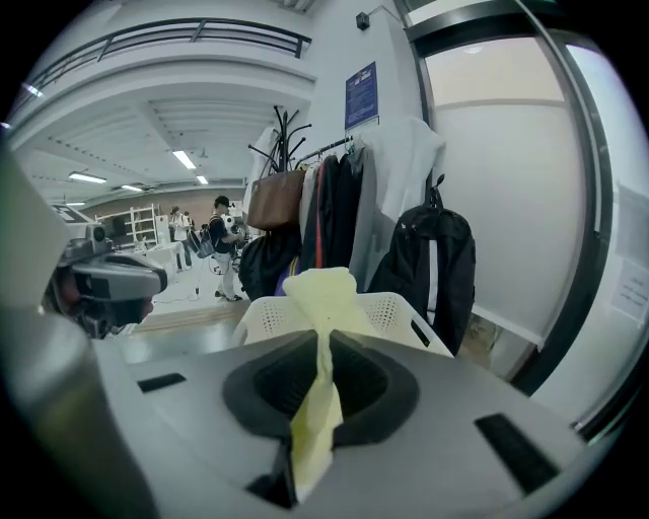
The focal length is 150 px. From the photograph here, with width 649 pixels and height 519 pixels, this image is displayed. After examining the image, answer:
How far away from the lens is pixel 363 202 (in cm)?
50.7

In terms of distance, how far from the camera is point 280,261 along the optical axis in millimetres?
794

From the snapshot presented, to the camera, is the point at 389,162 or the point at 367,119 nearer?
the point at 389,162

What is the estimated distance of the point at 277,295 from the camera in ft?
2.85

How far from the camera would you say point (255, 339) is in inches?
11.45

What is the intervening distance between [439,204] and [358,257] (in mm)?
347

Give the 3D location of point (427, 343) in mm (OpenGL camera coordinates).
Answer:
(200, -164, -239)

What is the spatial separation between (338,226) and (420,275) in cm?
35.3

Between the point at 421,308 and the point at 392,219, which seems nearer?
the point at 421,308

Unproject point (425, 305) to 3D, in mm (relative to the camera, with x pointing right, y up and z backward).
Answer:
(293, -137, -383)

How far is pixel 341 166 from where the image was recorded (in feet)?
2.00

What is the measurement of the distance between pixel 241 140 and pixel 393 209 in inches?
128.95

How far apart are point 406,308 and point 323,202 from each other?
0.50 meters

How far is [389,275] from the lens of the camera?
0.41 m

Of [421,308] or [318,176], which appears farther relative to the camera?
[318,176]

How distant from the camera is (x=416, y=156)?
1.396 ft

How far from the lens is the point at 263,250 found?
0.80m

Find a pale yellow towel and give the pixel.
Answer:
(321,295)
